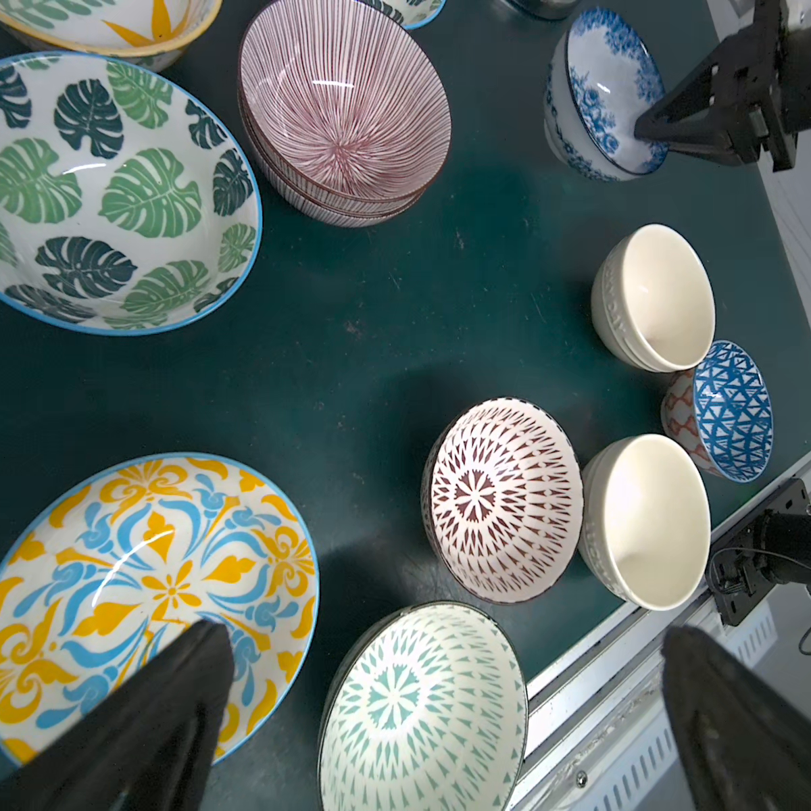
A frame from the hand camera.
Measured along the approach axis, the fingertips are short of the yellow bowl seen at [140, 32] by 248 millimeters.
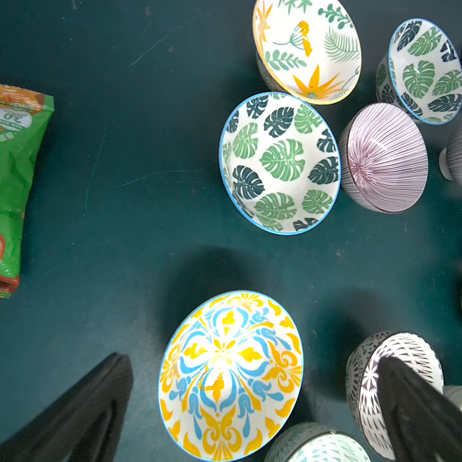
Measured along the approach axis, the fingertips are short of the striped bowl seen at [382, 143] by 251 millimeters.
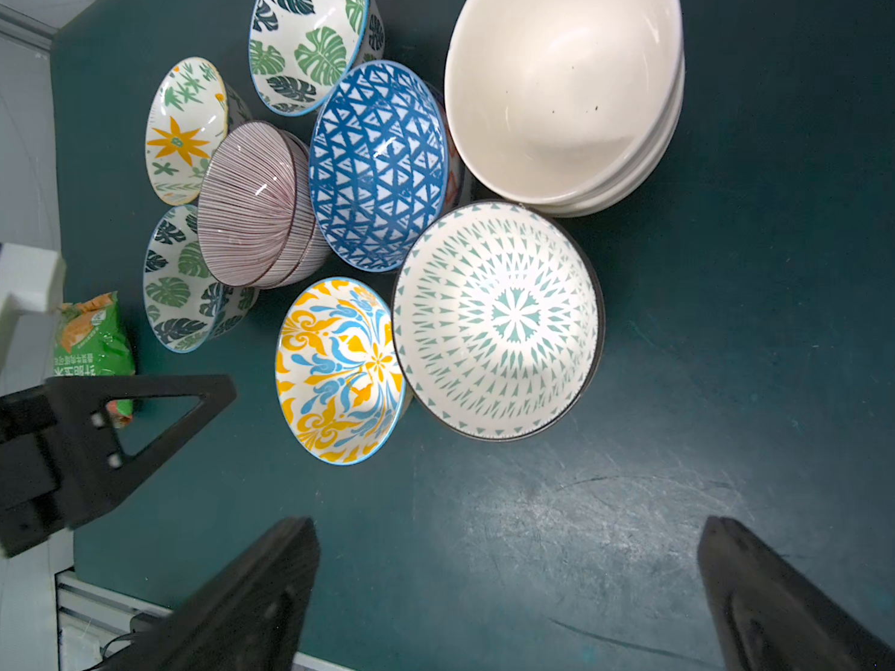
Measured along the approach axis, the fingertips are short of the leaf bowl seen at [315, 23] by 346 millimeters.
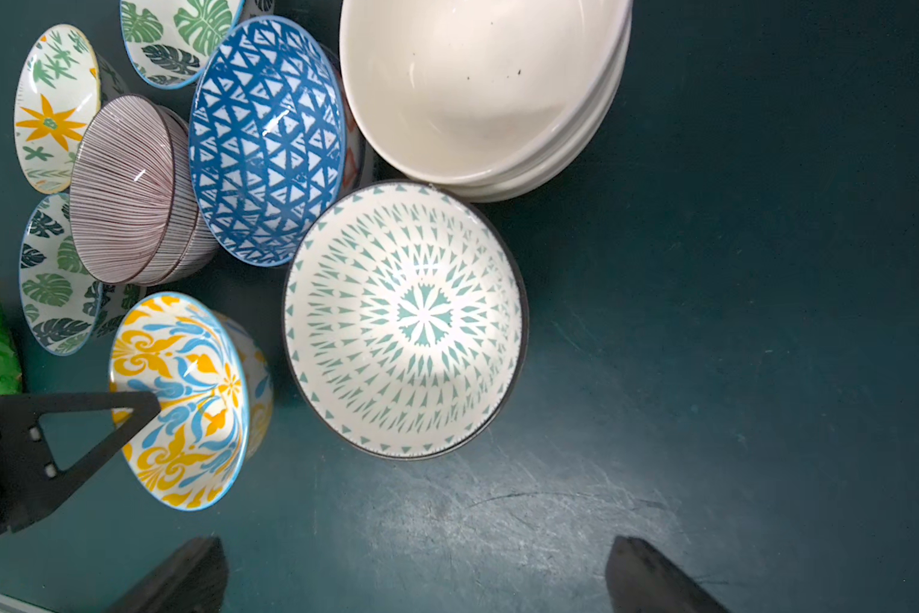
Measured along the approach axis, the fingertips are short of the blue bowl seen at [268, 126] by 228 millimeters.
